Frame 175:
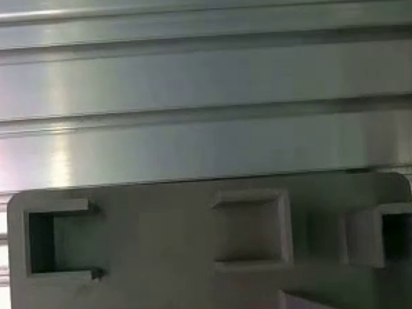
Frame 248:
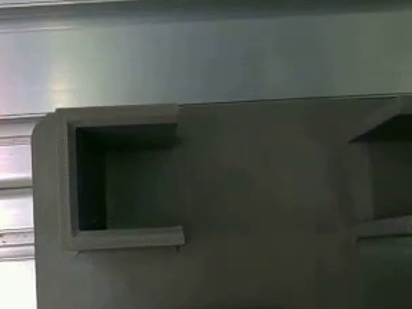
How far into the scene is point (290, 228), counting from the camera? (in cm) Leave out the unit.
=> 18.6
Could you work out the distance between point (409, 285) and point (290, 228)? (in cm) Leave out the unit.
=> 4.6
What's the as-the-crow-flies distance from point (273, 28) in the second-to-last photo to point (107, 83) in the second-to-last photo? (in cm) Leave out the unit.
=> 9.8
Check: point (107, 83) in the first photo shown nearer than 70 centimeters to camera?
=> Yes
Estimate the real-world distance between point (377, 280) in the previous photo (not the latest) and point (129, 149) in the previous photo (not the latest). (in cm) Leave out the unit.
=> 15.2
